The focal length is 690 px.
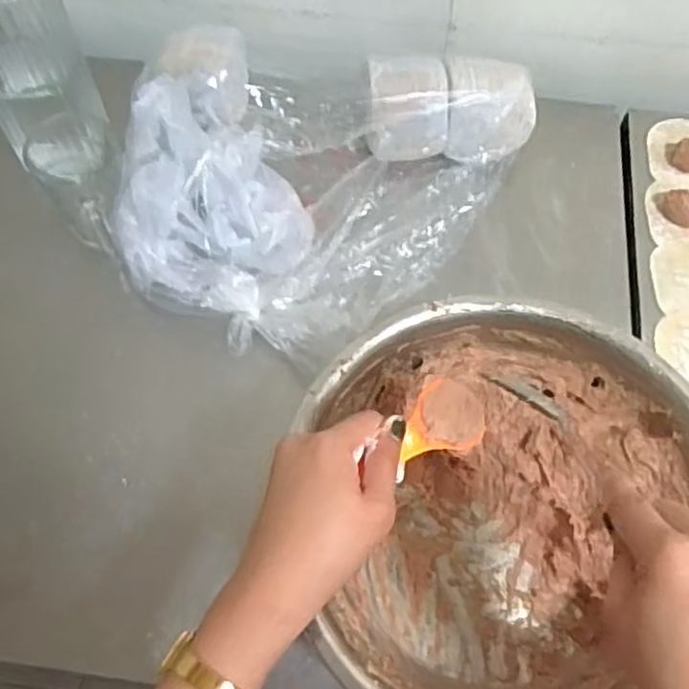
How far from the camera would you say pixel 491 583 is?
51.6cm

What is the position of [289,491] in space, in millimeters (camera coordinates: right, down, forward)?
(-28, 75, 350)

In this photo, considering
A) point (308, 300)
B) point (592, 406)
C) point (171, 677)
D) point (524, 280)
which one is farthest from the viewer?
point (524, 280)

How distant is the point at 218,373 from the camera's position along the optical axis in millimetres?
598

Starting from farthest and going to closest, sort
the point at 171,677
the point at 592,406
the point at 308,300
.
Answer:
the point at 308,300
the point at 592,406
the point at 171,677

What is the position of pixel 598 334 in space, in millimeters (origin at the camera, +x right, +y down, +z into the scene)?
(178, -7, 482)

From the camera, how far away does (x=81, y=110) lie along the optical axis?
0.634 meters

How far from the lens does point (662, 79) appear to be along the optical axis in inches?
28.72

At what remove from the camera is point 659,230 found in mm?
651

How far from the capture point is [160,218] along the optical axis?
57.1cm

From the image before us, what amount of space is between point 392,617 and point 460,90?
0.454 meters

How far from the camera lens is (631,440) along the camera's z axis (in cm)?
48.3

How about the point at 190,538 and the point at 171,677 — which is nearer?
the point at 171,677

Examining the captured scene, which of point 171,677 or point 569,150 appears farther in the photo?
point 569,150

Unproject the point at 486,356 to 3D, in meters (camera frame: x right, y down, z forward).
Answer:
(0.108, 0.009, 0.523)

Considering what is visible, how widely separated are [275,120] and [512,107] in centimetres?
21.9

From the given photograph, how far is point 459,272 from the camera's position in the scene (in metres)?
0.653

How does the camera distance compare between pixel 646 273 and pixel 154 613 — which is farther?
pixel 646 273

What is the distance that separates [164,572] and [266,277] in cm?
25.1

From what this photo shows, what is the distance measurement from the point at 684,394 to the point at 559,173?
324 millimetres

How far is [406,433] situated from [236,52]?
449 millimetres

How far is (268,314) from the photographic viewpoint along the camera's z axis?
58.8 centimetres

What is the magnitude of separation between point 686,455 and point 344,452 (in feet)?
0.832
